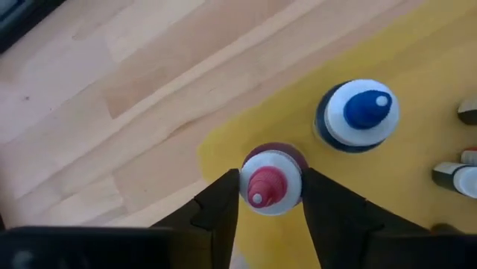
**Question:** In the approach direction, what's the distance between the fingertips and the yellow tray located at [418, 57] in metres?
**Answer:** 0.097 m.

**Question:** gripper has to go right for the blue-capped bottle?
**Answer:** Yes.

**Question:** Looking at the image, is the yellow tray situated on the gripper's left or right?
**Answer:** Right.

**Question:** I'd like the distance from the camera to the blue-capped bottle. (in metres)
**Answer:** 0.095 m.

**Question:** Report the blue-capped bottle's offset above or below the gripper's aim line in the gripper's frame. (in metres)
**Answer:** Up: 0.030 m.

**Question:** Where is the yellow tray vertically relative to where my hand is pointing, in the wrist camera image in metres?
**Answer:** Up: 0.050 m.

